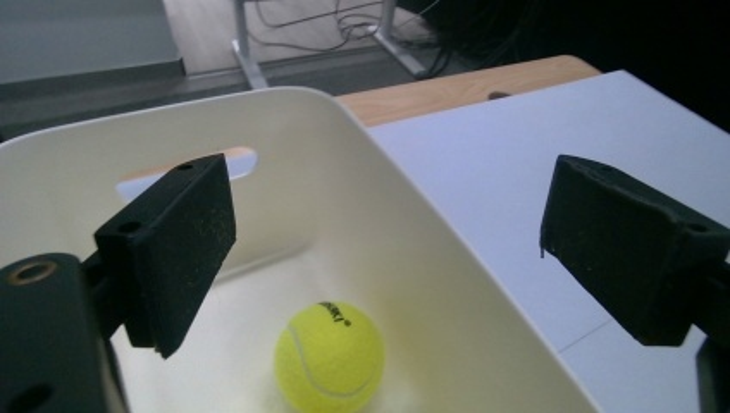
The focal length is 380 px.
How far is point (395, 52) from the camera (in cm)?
200.1
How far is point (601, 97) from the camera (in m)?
0.572
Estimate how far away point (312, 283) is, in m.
0.298
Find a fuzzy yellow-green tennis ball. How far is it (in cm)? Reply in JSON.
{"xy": [331, 351], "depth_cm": 21.3}
